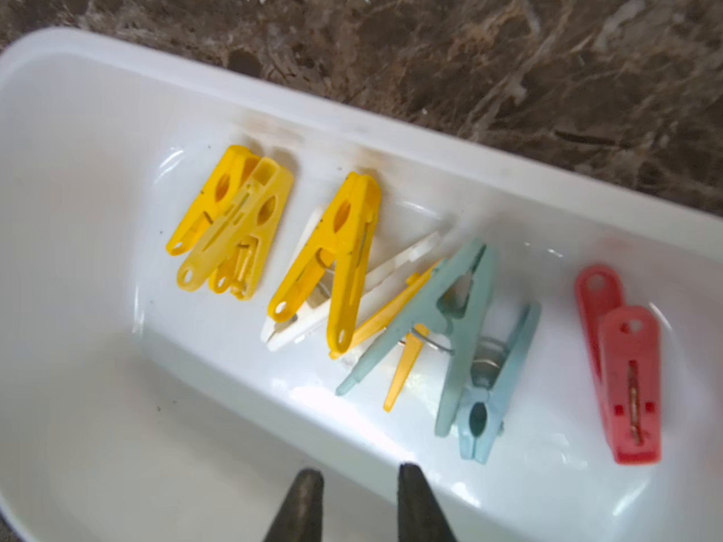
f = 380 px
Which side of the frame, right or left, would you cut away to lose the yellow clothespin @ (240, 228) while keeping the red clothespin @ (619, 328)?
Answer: left
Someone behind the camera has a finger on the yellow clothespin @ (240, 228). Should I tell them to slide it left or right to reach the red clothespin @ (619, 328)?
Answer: right
